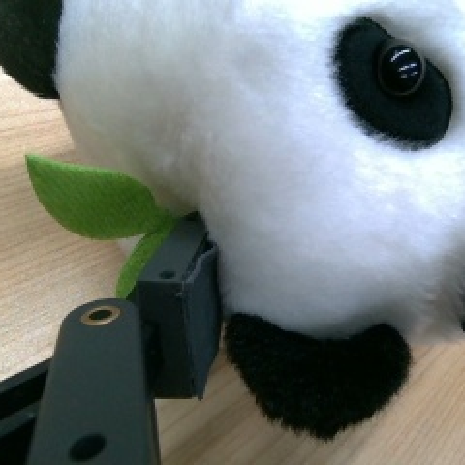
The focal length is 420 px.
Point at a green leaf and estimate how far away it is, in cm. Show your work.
Pixel: (99, 202)
Edges: (91, 237), (104, 169)
Span in pixels = sqrt((104 - 91)^2 + (237 - 169)^2) = 69 px
True span ≈ 1.6 cm
Distance from the camera = focal length * true span / span in pixels = 420 * 1.6 / 69 = 9.7 cm
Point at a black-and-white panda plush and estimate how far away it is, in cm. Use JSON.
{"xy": [349, 124], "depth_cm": 8.0}
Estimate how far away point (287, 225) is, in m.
0.085
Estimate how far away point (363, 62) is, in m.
0.080
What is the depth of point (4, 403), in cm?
6.5
